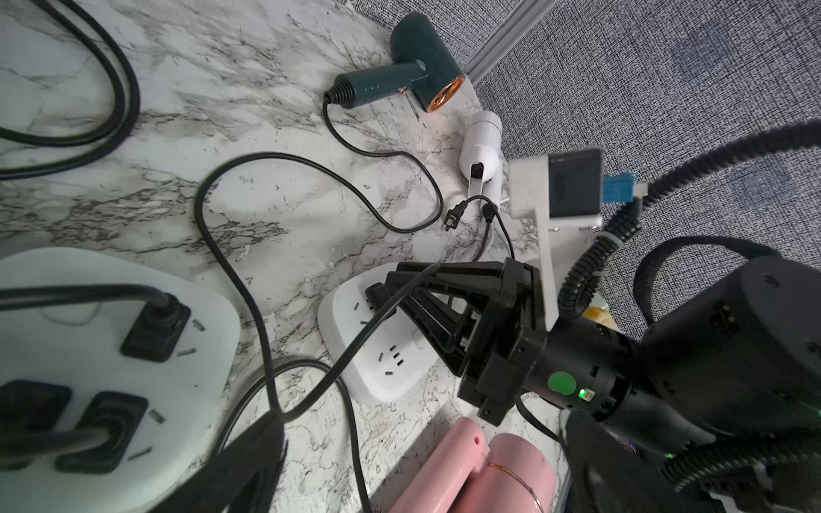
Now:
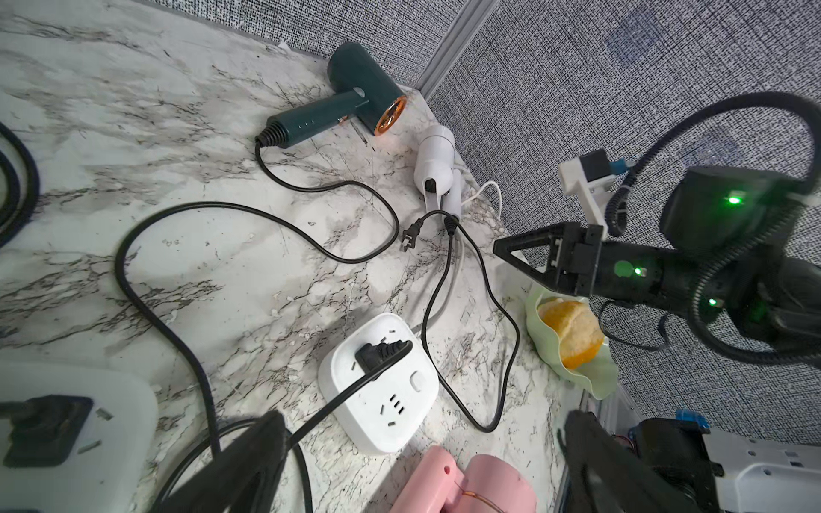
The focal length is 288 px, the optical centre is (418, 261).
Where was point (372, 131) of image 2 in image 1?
[425, 107]
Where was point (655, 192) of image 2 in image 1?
[694, 213]
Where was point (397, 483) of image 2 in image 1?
[427, 445]
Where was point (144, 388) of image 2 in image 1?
[231, 309]
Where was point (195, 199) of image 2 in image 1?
[268, 143]
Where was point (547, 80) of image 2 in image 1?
[601, 83]
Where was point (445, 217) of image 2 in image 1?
[486, 204]
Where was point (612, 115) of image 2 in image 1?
[664, 128]
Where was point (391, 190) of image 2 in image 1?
[438, 168]
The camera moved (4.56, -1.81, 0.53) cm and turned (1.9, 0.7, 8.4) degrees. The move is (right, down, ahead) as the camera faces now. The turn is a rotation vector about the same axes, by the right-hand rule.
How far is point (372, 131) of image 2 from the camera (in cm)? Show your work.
Same point in image 1: (425, 107)
Lens distortion: small, but non-square pixels can throw off triangulation
Depth ≈ 45.0 cm
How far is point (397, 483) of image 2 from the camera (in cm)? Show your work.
Same point in image 1: (427, 445)
Lens distortion: small, but non-square pixels can throw off triangulation
Depth ≈ 24.6 cm
